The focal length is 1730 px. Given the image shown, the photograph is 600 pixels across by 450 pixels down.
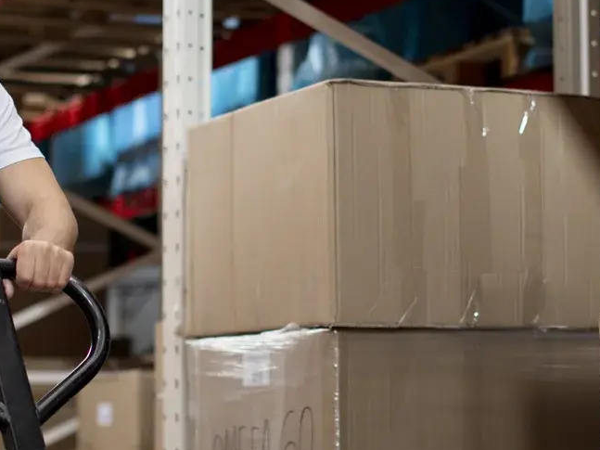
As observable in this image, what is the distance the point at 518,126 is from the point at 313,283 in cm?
56

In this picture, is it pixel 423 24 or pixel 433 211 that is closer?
pixel 433 211

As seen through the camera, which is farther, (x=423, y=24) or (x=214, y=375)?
(x=423, y=24)

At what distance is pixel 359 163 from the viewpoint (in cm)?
344

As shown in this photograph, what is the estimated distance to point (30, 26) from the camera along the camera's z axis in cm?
675

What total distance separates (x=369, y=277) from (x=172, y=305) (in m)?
0.99

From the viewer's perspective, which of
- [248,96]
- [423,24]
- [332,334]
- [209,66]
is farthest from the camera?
[248,96]

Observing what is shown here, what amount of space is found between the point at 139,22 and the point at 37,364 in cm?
140

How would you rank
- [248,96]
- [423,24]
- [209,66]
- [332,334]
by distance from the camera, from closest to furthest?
[332,334]
[209,66]
[423,24]
[248,96]

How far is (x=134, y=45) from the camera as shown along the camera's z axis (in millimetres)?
7280

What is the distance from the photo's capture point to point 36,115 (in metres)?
9.07

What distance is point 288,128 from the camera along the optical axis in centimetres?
361

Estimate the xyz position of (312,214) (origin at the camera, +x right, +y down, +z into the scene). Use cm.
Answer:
(3, -2, 348)

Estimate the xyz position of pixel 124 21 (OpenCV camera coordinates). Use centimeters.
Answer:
(-69, -80, 681)

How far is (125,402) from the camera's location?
18.6ft

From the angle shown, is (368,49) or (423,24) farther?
(423,24)

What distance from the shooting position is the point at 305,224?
11.5 ft

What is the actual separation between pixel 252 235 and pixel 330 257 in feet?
1.35

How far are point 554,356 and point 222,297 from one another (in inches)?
31.0

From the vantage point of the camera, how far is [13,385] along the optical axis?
2.37 m

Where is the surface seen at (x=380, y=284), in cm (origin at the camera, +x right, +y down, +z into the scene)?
(16, 12, 344)

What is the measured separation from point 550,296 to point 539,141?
0.33 meters

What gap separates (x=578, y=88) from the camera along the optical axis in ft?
15.1
